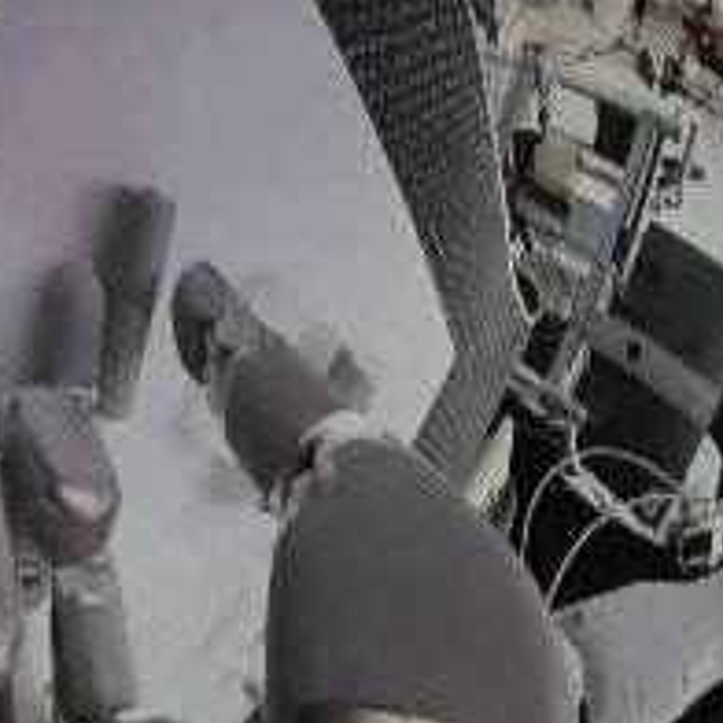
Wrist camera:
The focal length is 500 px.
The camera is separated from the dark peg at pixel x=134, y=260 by 11.3 centimeters.
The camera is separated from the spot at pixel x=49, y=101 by 8.6 centimeters.
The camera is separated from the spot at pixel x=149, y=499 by 15.9 centimeters.
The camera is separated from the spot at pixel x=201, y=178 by 13.1 centimeters.
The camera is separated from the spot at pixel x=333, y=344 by 20.5 centimeters.
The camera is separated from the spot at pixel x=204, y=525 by 19.7 centimeters.
